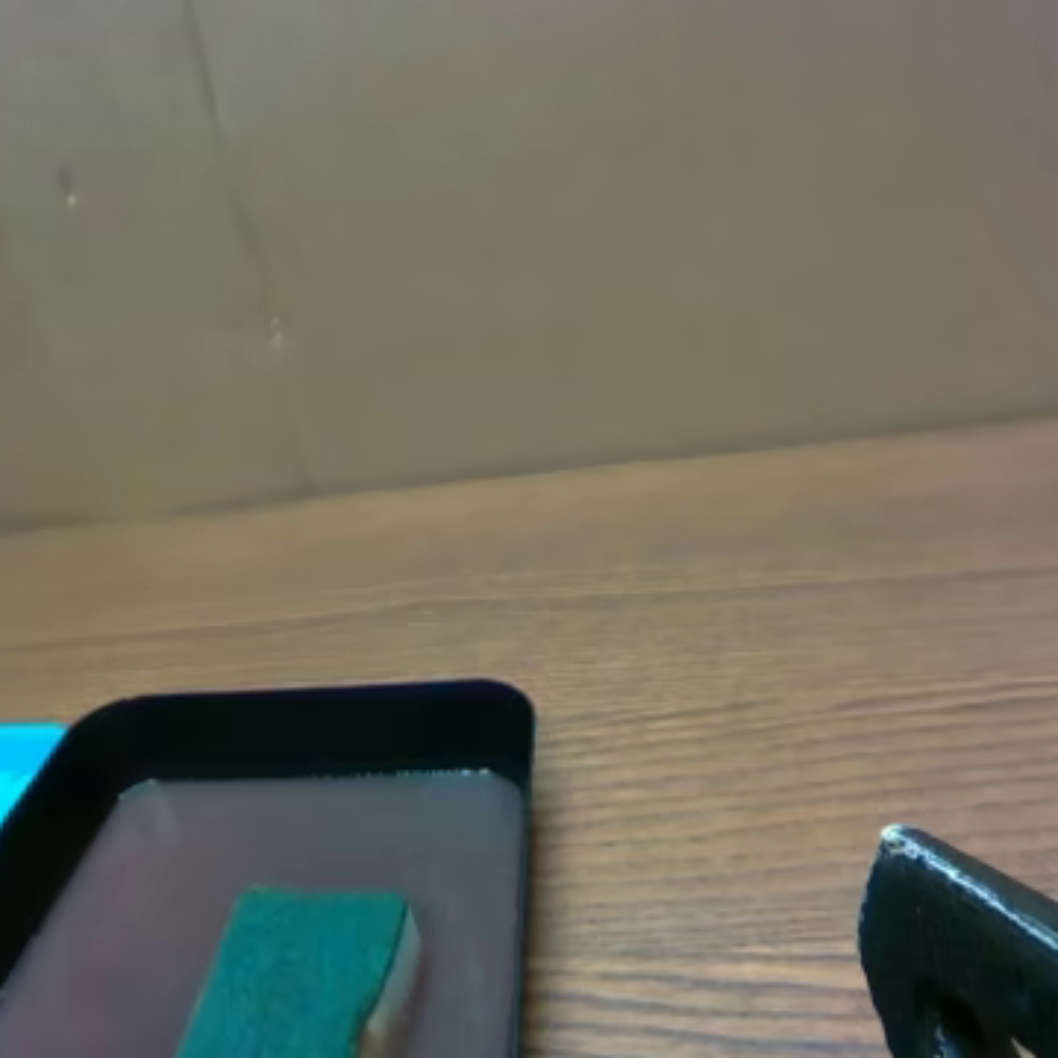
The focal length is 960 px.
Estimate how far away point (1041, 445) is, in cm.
53.6
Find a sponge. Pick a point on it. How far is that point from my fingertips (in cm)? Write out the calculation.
Where the fingertips would meet: pixel (397, 875), depth ~ 9.5 cm
Sponge: pixel (321, 950), depth ~ 27.5 cm
Forward = object depth - fingertip depth = 27.5 - 9.5 = 18.0 cm
Right of the fingertips ~ -2.2 cm
Down from the fingertips ~ 8.8 cm
Distance = sqrt(forward**2 + right**2 + down**2) = sqrt(18.0**2 + (-2.2)**2 + 8.8**2) = 20.2 cm
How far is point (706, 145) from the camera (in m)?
0.521
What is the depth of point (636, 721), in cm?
38.8
